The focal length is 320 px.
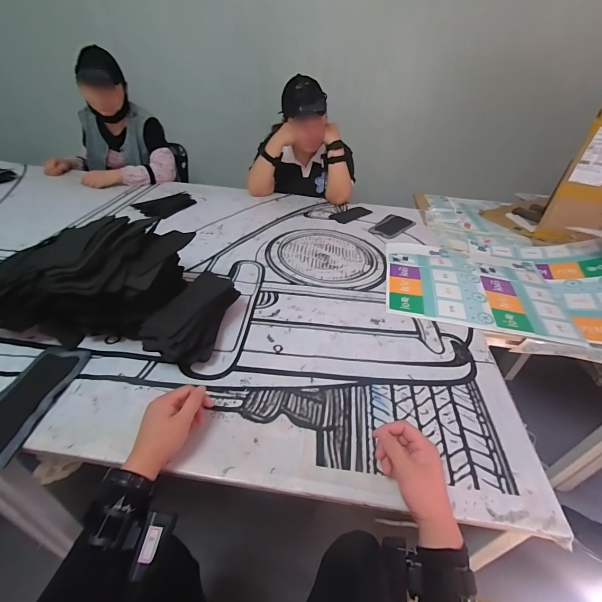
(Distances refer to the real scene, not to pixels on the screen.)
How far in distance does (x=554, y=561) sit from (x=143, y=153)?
8.395 feet

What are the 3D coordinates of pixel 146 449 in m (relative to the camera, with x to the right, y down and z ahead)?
(-0.218, 0.210, 0.451)

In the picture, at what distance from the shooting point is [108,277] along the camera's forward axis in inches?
22.29

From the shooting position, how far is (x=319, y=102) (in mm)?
1217

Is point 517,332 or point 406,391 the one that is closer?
point 406,391

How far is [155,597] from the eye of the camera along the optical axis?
0.569m

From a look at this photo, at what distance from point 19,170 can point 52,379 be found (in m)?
1.549

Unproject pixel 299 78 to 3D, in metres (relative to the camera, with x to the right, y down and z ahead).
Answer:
(-0.005, -0.903, 1.294)

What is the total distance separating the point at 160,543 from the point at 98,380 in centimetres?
34.8

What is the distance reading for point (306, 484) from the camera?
0.480 m

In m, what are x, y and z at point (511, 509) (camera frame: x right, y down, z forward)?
(0.310, 0.308, 0.470)

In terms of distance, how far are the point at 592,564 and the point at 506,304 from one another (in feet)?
3.893

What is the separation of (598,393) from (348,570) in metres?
1.517

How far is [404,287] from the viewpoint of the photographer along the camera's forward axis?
2.937 feet

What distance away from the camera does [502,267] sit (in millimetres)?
1011

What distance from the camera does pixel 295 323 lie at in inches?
30.03

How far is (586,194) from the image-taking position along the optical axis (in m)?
1.146

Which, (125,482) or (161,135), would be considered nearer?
(125,482)

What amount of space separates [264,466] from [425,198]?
1474 mm

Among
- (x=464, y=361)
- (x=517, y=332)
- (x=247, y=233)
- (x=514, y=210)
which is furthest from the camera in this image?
(x=514, y=210)

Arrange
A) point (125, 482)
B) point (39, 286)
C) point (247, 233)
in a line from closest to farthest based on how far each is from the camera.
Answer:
point (125, 482) → point (39, 286) → point (247, 233)

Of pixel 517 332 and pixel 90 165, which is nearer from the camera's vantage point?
pixel 517 332

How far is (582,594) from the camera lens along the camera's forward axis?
1204 millimetres
